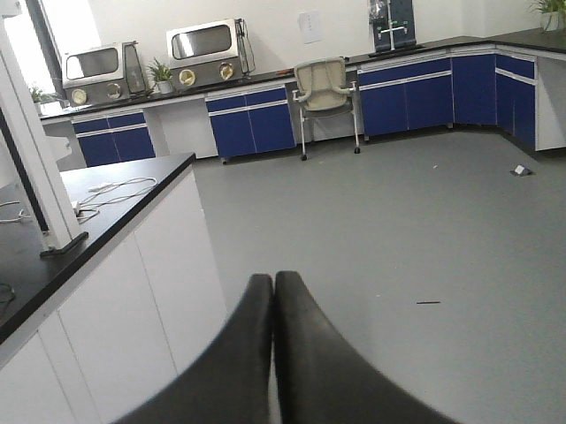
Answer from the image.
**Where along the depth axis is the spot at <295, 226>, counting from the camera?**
2.66 metres.

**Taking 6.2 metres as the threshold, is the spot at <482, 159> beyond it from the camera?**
No.

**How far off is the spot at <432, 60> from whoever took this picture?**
3.80 metres.

